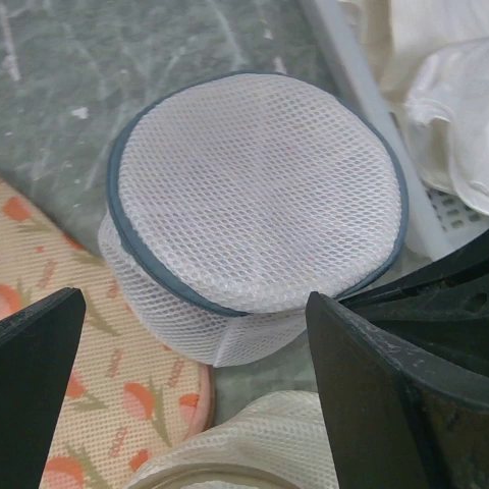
aim check on the laundry bag seen at [256, 218], tolerance 3 cm
Format: JSON
=> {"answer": false}
What lateral offset separates the white basket seen at [442, 233] from the gripper's fingertips? Use cm. A rough figure will do. Format: JSON Count right as positive.
=> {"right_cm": 14}
Give the along-axis distance from the fingertip plane to the white basket seen at [442, 233]. Use cm. A rough figure will do. Format: JSON
=> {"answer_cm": 9}
How far does the laundry bag seen at [256, 218] lie from the point of view of this shot? Use cm. A rough figure will do. Format: JSON
=> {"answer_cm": 22}
